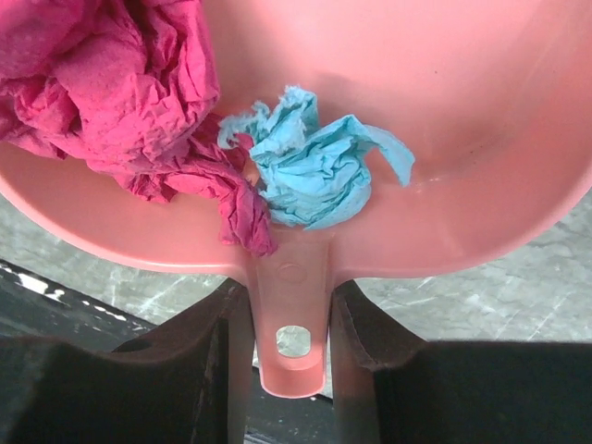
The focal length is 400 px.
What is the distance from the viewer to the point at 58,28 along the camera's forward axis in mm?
73

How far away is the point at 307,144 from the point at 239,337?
0.052 metres

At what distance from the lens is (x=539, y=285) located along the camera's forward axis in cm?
26.6

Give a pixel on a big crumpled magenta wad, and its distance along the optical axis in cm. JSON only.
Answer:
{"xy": [86, 83], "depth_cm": 8.3}

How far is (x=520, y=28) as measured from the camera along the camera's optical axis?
0.098 m

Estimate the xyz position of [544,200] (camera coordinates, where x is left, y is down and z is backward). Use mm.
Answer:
(-60, -5, -94)

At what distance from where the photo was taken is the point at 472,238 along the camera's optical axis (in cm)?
11.0

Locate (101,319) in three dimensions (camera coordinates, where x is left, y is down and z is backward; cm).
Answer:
(14.1, 7.1, -29.5)

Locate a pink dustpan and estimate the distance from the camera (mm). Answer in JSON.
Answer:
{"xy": [474, 139], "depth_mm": 114}

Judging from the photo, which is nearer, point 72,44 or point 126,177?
point 72,44

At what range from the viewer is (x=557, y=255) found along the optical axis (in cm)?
25.6

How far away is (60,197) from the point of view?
10.5 cm

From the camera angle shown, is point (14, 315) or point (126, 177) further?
point (14, 315)

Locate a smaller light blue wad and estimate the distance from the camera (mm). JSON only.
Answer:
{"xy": [316, 176], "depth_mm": 106}

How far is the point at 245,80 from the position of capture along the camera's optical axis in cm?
11.2

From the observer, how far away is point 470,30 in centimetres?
10.1

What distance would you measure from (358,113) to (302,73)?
20mm

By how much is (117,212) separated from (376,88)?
81mm

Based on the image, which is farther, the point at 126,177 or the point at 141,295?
the point at 141,295

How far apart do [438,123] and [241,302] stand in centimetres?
7.5
